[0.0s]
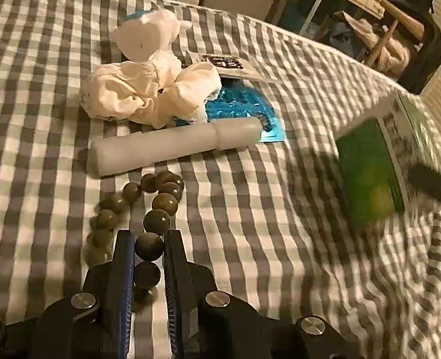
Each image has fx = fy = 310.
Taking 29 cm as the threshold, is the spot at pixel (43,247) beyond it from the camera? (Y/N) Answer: N
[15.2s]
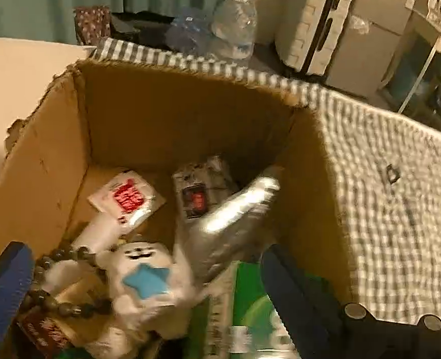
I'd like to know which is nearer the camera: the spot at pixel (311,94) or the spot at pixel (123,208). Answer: The spot at pixel (123,208)
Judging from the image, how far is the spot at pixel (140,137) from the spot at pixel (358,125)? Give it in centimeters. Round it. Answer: About 39 cm
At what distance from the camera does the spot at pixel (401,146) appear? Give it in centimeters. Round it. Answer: About 51 cm
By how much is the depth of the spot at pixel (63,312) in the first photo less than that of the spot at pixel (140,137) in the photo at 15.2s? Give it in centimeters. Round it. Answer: 23 cm
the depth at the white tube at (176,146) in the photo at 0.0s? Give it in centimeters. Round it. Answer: About 20 cm
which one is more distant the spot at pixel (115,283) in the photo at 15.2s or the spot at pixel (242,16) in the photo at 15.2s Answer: The spot at pixel (242,16) in the photo at 15.2s
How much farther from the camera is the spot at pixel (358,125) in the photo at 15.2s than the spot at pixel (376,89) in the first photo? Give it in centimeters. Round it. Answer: 7 cm
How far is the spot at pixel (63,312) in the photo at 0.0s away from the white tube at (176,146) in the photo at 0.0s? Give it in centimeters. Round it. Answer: About 14 cm
